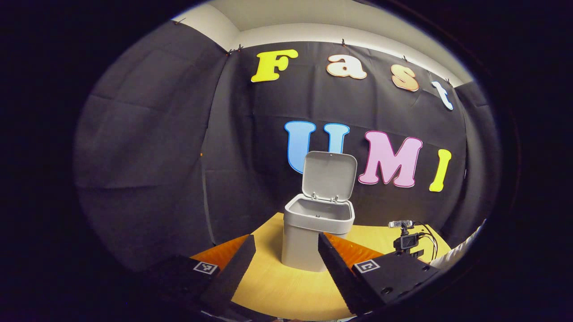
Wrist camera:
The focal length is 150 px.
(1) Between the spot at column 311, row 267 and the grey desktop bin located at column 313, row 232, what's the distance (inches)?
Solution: 8.2 inches
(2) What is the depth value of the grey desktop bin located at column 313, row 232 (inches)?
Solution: 14.2 inches
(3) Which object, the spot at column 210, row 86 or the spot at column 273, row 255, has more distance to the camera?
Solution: the spot at column 210, row 86
